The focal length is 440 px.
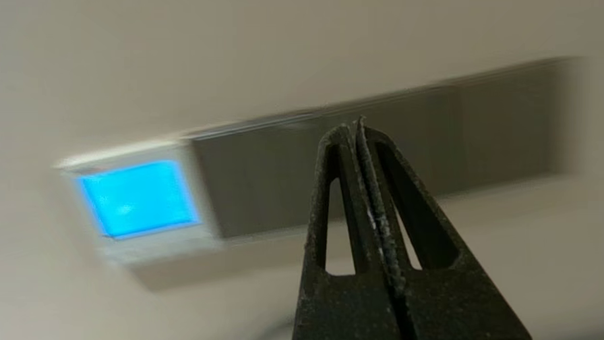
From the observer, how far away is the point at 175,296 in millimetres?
327

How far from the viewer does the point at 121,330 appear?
0.338 meters

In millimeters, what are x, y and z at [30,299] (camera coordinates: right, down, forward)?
(-203, 97, 321)

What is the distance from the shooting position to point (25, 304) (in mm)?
323

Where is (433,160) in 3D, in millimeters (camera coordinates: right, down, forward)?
(85, -6, 280)

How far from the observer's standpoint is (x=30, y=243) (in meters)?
0.299

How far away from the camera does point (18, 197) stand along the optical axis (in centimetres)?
28.4

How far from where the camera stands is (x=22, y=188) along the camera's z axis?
28.1cm

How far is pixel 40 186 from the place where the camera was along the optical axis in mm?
281

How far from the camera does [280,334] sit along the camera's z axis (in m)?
0.346

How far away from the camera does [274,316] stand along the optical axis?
338 millimetres

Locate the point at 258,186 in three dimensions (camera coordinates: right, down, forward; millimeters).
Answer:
(-27, 10, 274)
